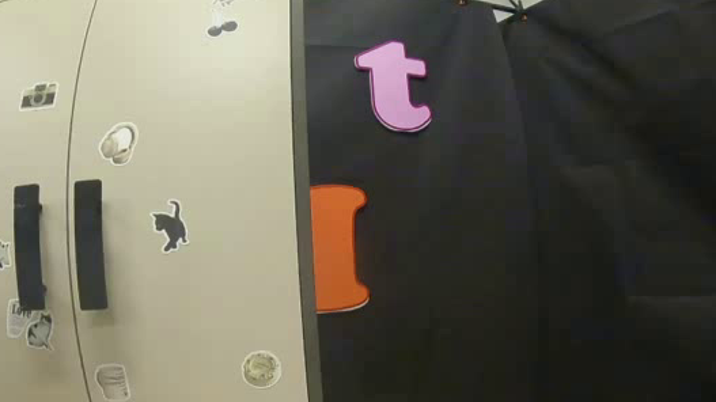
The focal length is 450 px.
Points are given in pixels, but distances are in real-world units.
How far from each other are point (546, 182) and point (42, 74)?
1112mm

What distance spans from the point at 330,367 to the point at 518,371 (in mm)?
520

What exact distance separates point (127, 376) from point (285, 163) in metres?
0.338

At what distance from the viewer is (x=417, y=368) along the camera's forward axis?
44.12 inches

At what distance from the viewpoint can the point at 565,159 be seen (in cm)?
103.3

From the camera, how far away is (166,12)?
0.478 m

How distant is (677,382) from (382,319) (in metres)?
0.772

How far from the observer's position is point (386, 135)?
1.181m

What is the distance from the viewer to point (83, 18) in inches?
17.40

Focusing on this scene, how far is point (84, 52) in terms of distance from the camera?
43.9 centimetres

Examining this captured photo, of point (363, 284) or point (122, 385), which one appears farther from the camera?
point (363, 284)

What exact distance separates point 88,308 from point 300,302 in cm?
23.8

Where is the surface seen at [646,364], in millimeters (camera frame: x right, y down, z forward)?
(664, 381, 764)

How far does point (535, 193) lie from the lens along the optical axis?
3.682ft

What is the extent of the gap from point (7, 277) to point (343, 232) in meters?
0.809

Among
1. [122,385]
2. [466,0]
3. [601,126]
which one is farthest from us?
[466,0]

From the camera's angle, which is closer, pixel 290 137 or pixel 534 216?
pixel 290 137

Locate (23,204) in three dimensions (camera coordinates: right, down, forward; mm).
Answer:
(-351, -14, 364)

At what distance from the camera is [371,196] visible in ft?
3.750

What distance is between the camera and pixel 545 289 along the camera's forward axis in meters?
1.055

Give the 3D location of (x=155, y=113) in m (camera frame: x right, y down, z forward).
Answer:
(-0.229, -0.123, 0.458)

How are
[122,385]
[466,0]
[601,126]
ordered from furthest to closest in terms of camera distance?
[466,0], [601,126], [122,385]

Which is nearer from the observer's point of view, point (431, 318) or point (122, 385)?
point (122, 385)
